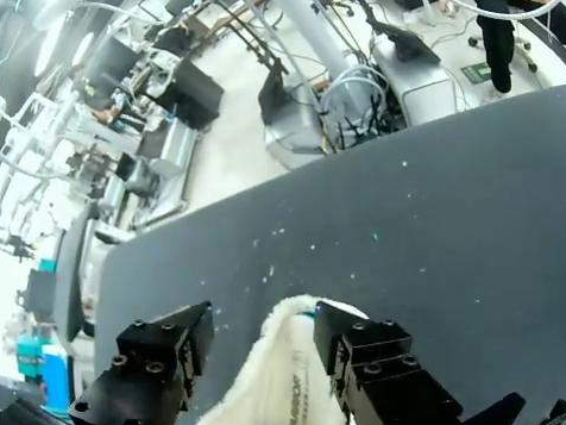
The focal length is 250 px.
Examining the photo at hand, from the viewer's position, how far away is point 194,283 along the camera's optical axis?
28.1 centimetres

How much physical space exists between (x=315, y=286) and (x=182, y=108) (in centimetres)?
212.1

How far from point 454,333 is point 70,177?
4.02 metres

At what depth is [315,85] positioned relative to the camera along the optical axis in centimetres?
113.7

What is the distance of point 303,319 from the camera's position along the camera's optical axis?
0.15 meters

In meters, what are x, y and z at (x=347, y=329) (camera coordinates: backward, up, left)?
(-0.088, -0.045, -0.026)

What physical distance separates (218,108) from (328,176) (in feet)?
6.99

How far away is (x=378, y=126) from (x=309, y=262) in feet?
2.95

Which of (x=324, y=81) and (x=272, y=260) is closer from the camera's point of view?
(x=272, y=260)

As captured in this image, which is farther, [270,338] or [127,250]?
[127,250]

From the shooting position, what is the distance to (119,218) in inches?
102.00

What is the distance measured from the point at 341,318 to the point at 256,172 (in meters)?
1.39

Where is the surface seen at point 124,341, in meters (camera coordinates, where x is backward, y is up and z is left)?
(-0.065, -0.044, 0.053)

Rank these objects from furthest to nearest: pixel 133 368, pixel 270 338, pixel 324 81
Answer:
pixel 324 81 → pixel 270 338 → pixel 133 368

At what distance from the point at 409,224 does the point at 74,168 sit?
4087 millimetres

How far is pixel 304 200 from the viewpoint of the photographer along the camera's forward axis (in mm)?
234

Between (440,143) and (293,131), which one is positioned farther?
(293,131)

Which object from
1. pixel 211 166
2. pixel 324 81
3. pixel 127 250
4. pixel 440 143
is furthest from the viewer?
pixel 211 166

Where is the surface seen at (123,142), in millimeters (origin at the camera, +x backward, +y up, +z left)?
(-1709, 589, 1301)

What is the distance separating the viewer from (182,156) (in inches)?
72.58

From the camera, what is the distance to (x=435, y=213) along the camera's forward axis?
6.31 inches

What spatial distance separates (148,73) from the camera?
5.669 ft

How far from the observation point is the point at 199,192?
1731 millimetres
